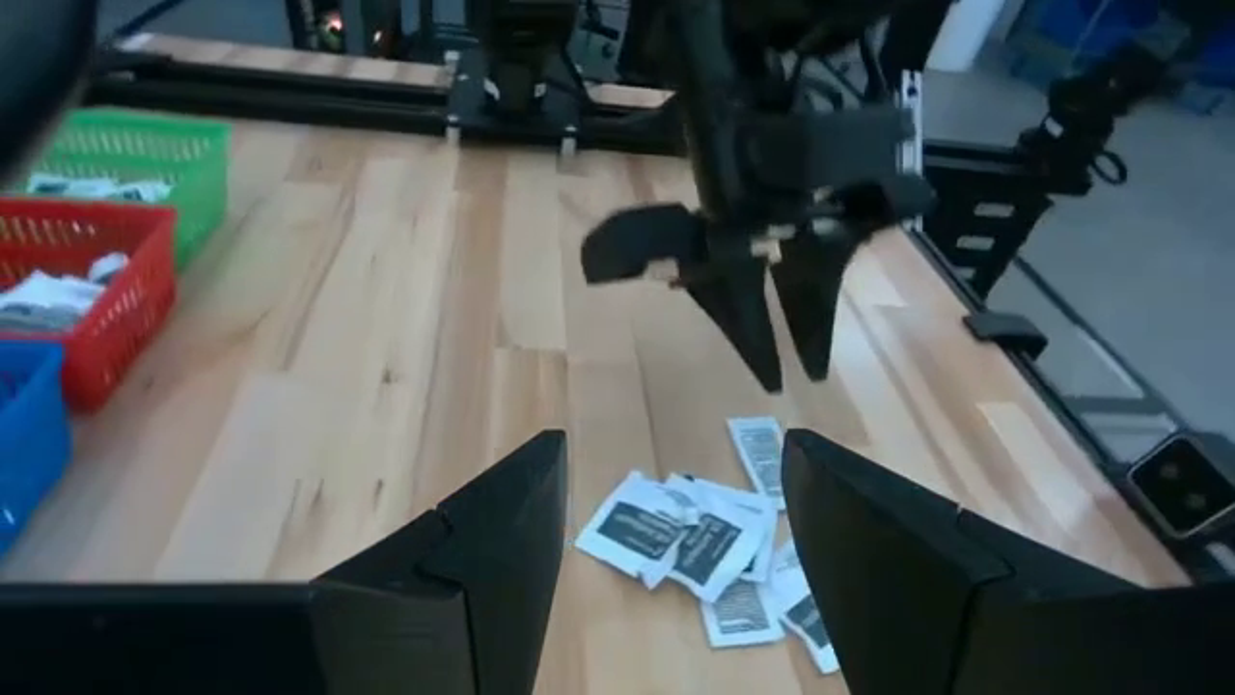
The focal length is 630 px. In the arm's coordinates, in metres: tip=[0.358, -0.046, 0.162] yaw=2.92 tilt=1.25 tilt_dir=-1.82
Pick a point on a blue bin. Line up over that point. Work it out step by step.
Blue bin: pixel (35, 437)
Where the gripper would land: below the image
Error right in the image ≈ -0.242 m
Error up in the image ≈ 0.104 m
Image right, in the arm's axes = (cos(yaw), sin(yaw)) = (cos(2.92), sin(2.92)) = (-0.976, 0.220)
Image up, in the arm's axes = (-sin(yaw), cos(yaw)) = (-0.220, -0.976)
Move = error right * image right + error up * image up = -0.242 * (-0.976, 0.220) + 0.104 * (-0.220, -0.976) = (0.213, -0.155) m
Target = tip + move = (0.358, -0.046) + (0.213, -0.155) = (0.571, -0.201) m
Distance to move = sqrt(0.213^2 + (-0.155)^2) = 0.263 m
Lined up before the move (within 0.02 m)? 0.263 >= 0.02, so no
